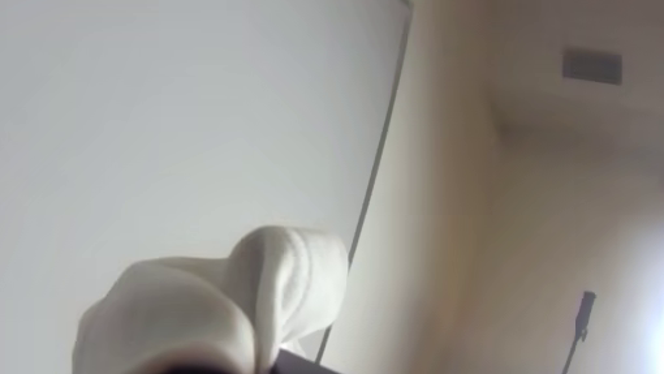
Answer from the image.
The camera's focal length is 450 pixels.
Let me know the depth of the spot at pixel <219, 0>. 66.9 centimetres.
Need depth of the white cloth at pixel <168, 317> from the camera. 8.7 centimetres.
In this picture, how far from the camera is the spot at pixel <60, 214>? 49.9 centimetres.
